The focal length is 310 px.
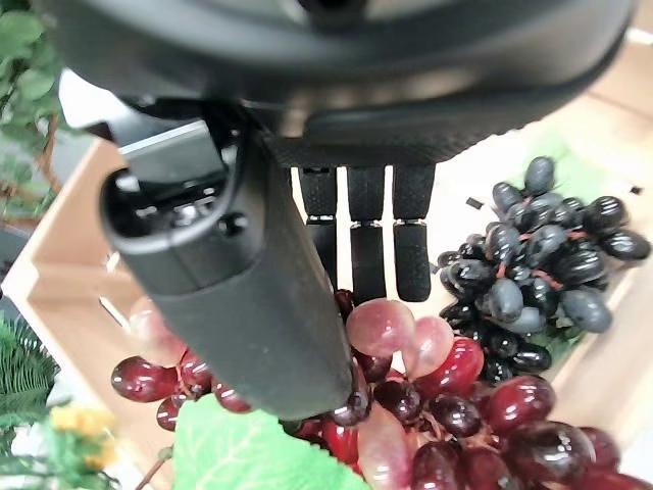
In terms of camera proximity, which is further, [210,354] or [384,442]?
[384,442]

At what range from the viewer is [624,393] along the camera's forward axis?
0.132m

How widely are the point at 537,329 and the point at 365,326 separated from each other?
117 mm

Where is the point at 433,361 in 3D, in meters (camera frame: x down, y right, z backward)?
(0.041, 0.040, -0.114)

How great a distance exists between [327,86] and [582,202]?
21.3 cm

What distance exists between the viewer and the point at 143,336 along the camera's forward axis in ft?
0.351

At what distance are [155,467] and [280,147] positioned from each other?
19.2 cm

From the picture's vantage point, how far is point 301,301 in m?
0.062

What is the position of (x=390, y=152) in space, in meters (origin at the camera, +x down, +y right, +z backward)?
(-0.024, 0.016, -0.073)

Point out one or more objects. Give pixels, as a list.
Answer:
- red grapes (429, 398)

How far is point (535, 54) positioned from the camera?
0.042 m

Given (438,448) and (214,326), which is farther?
(438,448)

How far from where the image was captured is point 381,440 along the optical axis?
0.323 feet

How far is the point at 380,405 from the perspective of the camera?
0.107 m

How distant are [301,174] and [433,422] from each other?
4.16 inches

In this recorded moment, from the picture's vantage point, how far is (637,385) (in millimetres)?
129

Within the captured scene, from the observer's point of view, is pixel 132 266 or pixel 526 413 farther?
pixel 526 413

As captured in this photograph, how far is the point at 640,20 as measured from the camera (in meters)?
0.167
